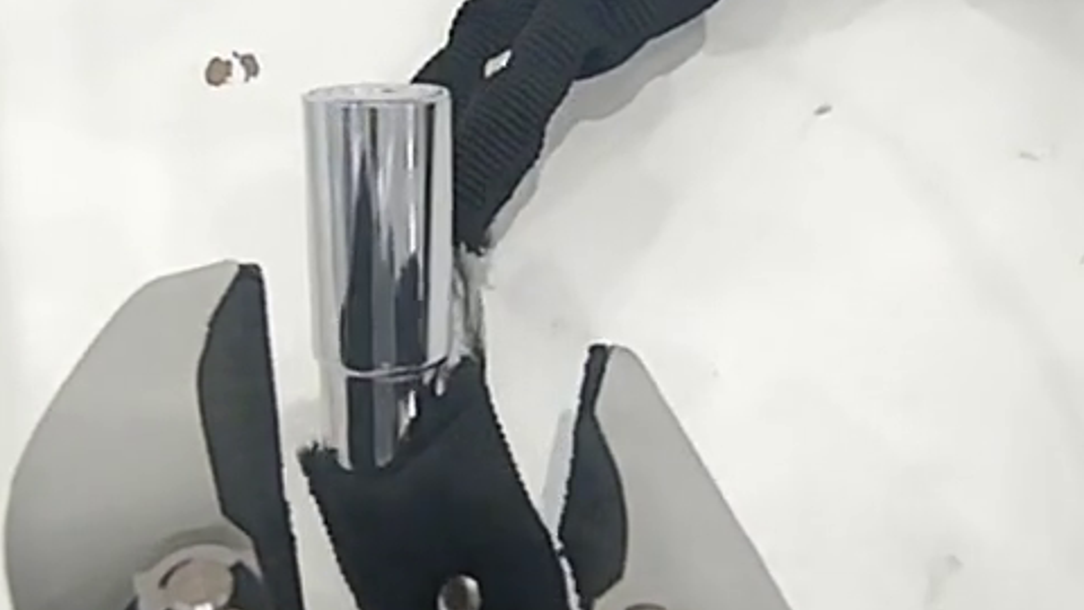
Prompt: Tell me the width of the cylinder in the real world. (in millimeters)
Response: 17 mm.

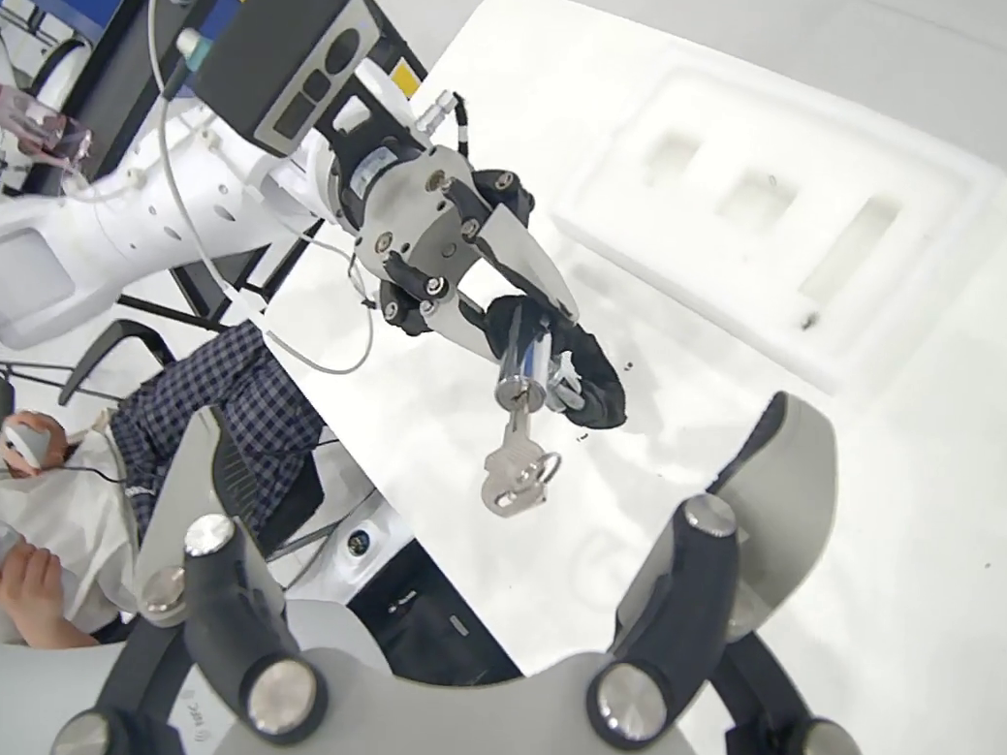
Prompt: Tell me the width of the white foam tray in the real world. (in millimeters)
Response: 215 mm.

